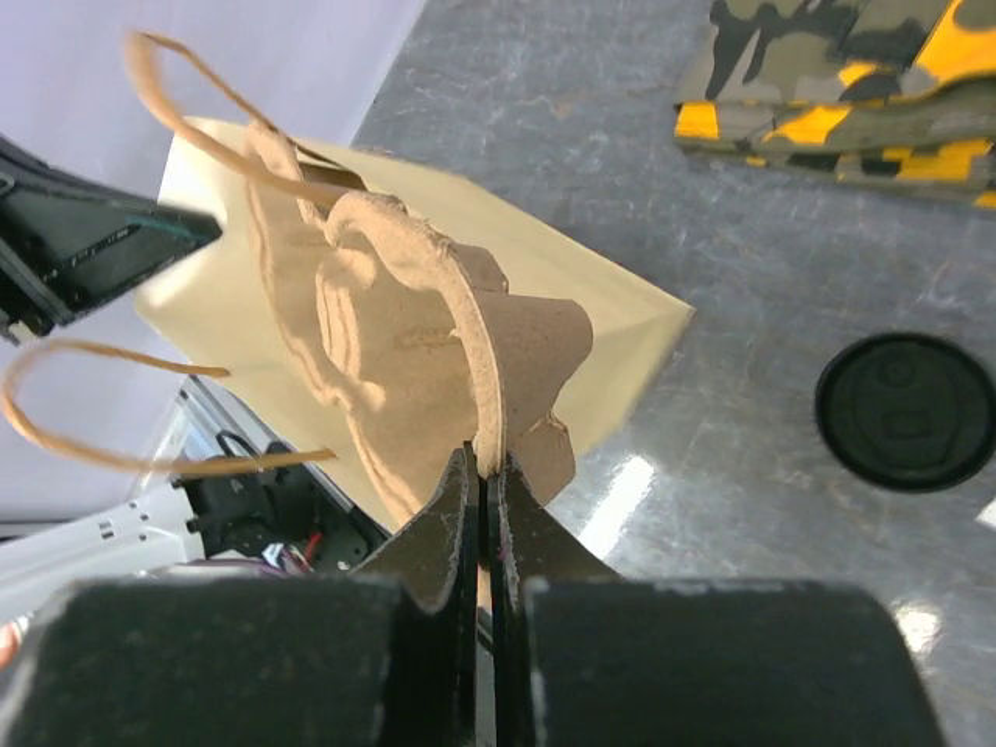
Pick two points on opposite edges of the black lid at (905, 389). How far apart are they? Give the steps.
Physical size: about 8.5 cm
Edges: (905, 333), (905, 490)
Size in the image = 490 - 333 = 157 px
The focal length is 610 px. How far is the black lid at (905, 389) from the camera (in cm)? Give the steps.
Distance from the camera = focal length * physical size / size in the image = 610 * 8.5 / 157 = 33.0 cm
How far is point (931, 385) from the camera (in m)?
0.317
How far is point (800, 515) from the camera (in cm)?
43.3
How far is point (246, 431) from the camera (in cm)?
76.2
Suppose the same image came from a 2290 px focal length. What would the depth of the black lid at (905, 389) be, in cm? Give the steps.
Distance from the camera = focal length * physical size / size in the image = 2290 * 8.5 / 157 = 124.0 cm
